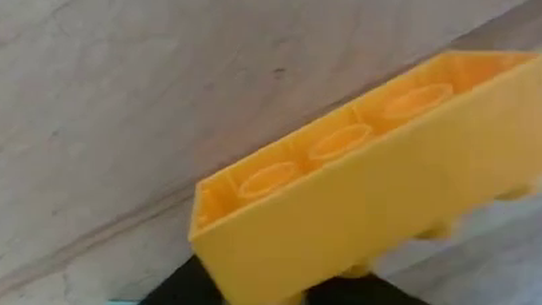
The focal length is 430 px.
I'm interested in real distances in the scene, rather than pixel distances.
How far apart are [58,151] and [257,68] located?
52 mm

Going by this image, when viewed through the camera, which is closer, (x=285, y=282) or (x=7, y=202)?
(x=285, y=282)

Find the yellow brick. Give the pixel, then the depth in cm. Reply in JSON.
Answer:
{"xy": [384, 165], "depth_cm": 7.2}

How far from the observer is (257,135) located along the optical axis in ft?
0.336

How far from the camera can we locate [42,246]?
0.105 metres

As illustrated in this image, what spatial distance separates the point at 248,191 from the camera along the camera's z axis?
3.16 inches

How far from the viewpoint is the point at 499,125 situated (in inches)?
2.84

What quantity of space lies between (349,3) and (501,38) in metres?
0.034

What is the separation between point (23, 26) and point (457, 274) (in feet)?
0.396

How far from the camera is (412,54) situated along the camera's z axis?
0.331 feet

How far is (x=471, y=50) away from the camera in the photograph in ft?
0.334

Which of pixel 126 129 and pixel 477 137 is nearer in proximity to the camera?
pixel 477 137

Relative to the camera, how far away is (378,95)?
9.5cm

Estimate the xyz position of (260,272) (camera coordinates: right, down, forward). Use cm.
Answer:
(-0.2, 2.1, 7.3)

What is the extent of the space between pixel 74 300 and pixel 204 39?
2.99 inches

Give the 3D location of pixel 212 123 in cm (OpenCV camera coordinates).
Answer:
(-1.4, -0.7, 10.1)

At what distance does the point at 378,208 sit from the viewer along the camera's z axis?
73 millimetres

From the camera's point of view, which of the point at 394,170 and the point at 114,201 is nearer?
the point at 394,170
